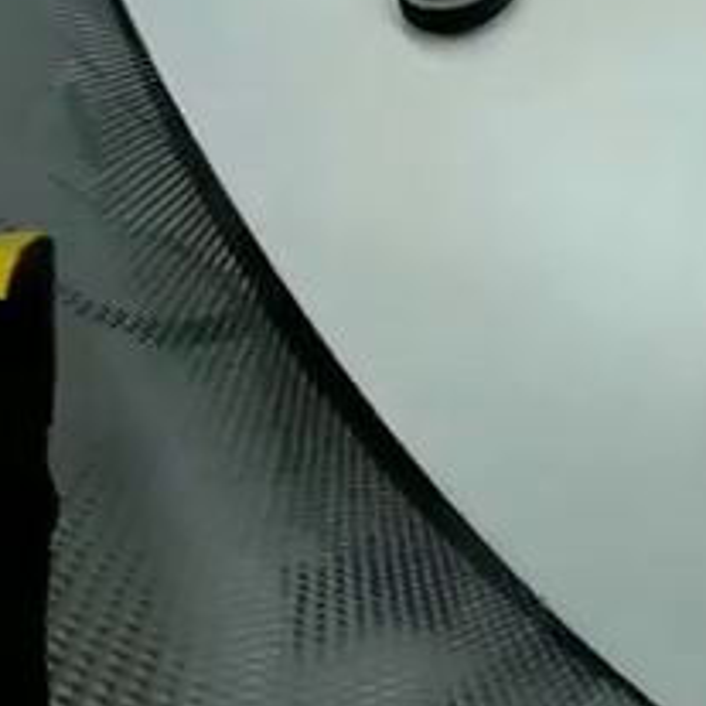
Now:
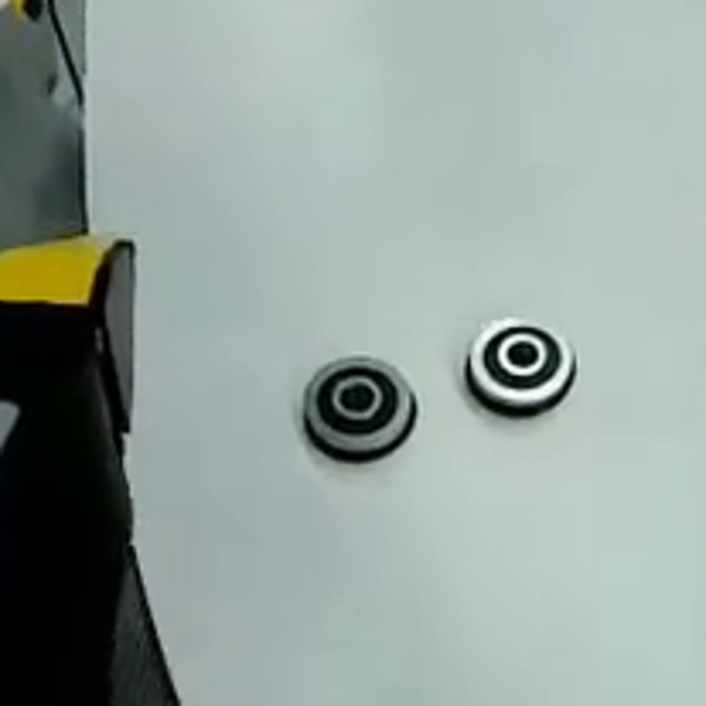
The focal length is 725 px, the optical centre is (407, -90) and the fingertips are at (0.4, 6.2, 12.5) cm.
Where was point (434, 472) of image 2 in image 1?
[557, 0]
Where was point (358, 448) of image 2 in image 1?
[463, 2]
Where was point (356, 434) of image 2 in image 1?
out of view
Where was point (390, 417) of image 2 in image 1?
out of view
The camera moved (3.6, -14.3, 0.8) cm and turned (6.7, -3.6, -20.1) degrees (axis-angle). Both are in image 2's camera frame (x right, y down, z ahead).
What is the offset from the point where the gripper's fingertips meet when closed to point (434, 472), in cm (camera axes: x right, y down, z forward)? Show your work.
Match in image 1: (557, 0)
Lens distortion: too large to triangulate
Depth ≈ 21.9 cm
Right of the camera ≈ 1.0 cm
Down from the camera ≈ 21.8 cm
From the fingertips = (right, down, depth) - fingertips = (1.0, 21.8, 21.9) - (0.4, 6.2, 12.5) = (0.6, 15.6, 9.4) cm
Between the fingers? no
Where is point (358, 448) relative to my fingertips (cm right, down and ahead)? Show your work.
Match in image 1: (463, 2)
Lens distortion: too large to triangulate
Depth ≈ 21.5 cm
Right of the camera ≈ -1.8 cm
Down from the camera ≈ 20.0 cm
From the fingertips = (right, down, depth) - fingertips = (-1.8, 20.0, 21.5) - (0.4, 6.2, 12.5) = (-2.2, 13.8, 9.0) cm
Between the fingers? no
